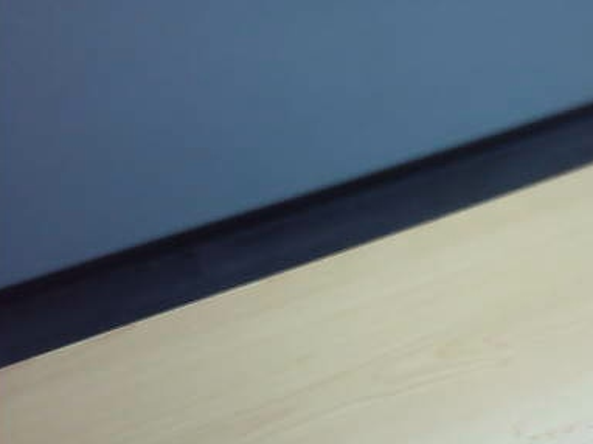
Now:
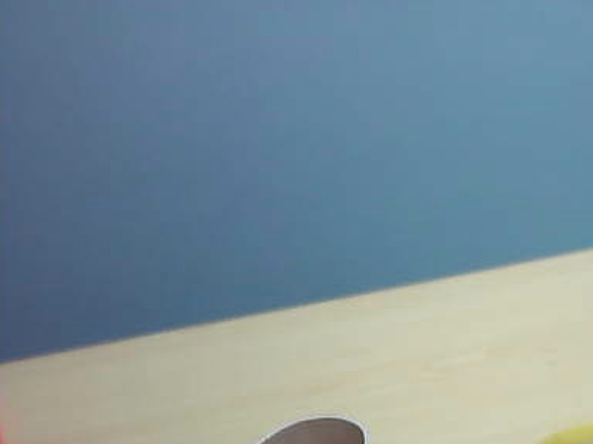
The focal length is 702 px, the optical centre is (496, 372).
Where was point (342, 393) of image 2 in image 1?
[296, 421]
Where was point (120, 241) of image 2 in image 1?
out of view
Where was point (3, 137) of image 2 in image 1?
out of view
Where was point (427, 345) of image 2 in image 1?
[373, 345]
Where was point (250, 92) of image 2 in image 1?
out of view
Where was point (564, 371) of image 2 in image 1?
[518, 375]
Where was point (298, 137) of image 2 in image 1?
out of view
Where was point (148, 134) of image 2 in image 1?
out of view
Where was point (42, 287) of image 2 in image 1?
out of view
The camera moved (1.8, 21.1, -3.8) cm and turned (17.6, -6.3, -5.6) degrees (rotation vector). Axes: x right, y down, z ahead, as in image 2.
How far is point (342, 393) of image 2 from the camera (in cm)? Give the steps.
Same point in image 1: (296, 421)
Lens distortion: small
With the camera's turn undone = (296, 421) rotated by (-17.6, 6.3, 5.6) degrees = (352, 628)
Shift in y = 628 - 393 = 235 px
Pixels from centre = 628 - 372 = 256 px
Depth = (focal length * move down - pixels from centre * move ahead) / shift = (702 * 21.1 - 256 * (-3.8)) / 235 = (14812.2 - (-972.8)) / 235 = 15785 / 235 = 67.2 cm
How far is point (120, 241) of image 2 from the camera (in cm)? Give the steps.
Same point in image 1: out of view, so can't triangulate
Depth ≈ 156.0 cm
